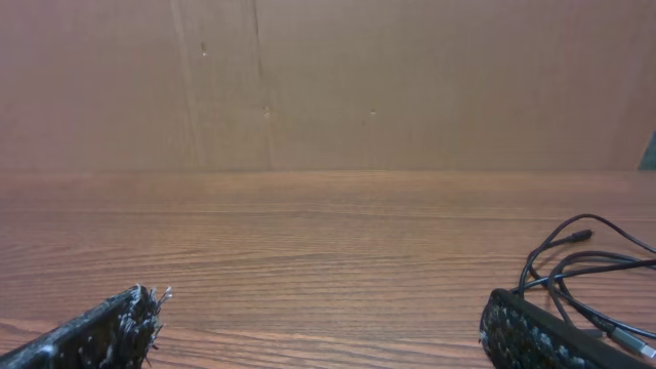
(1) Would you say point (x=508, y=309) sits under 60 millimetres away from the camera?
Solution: no
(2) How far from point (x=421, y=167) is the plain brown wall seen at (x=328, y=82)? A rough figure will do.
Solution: 230 millimetres
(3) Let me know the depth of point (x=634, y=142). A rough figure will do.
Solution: 562 millimetres
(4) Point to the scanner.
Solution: I'd need a view that shows the scanner, and this one doesn't.
